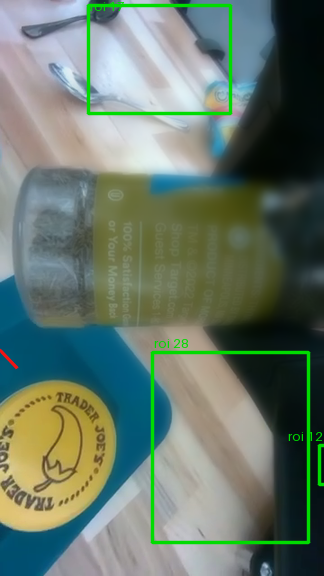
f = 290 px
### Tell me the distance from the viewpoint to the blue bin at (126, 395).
8.9 inches

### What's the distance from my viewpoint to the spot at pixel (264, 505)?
9.5 inches

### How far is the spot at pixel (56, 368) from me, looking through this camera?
8.5 inches

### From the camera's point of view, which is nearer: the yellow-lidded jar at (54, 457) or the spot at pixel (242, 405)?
The yellow-lidded jar at (54, 457)

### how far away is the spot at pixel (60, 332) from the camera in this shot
8.9 inches

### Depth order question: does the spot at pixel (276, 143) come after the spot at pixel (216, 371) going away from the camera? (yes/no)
No

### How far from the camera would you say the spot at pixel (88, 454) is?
4.3 inches

